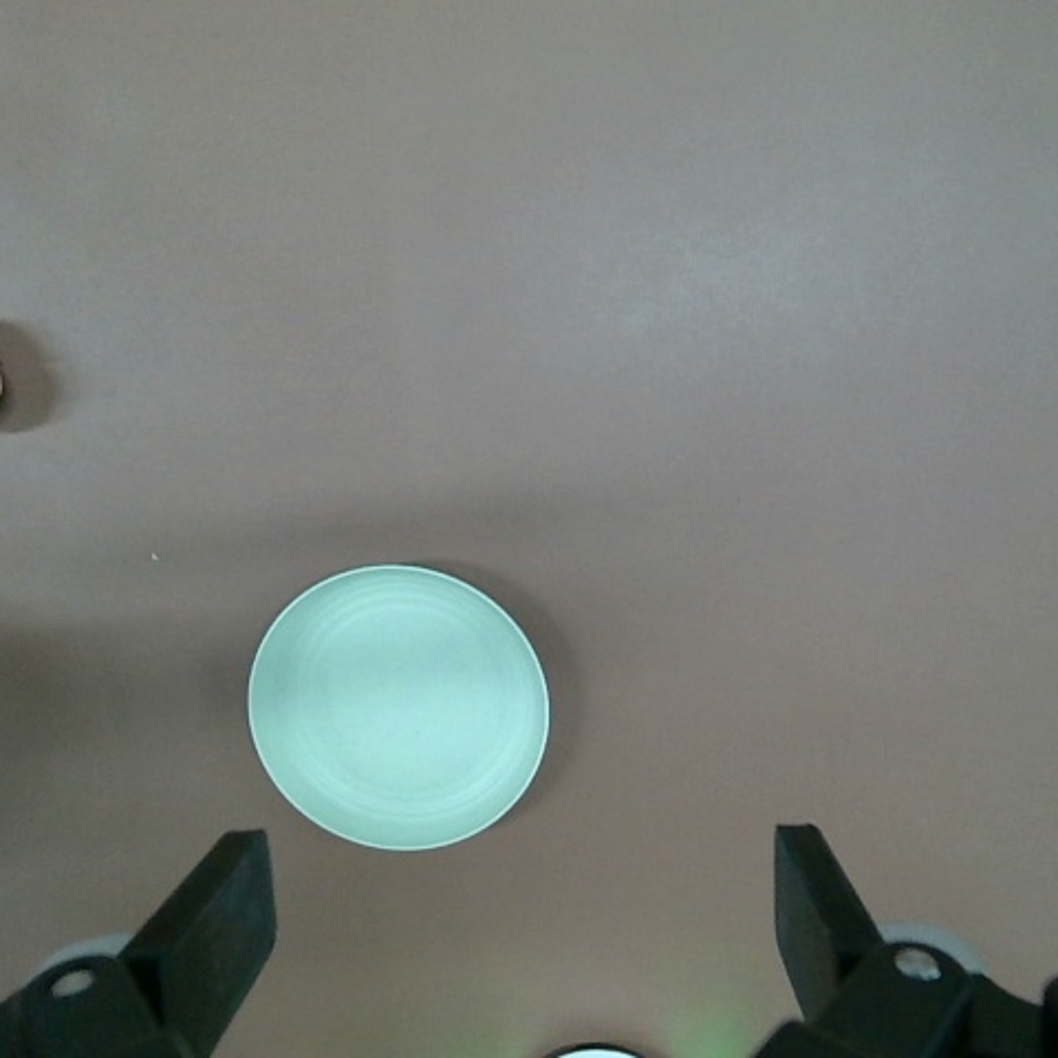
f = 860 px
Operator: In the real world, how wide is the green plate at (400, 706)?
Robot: about 22.6 centimetres
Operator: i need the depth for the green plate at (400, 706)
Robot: about 64.7 centimetres
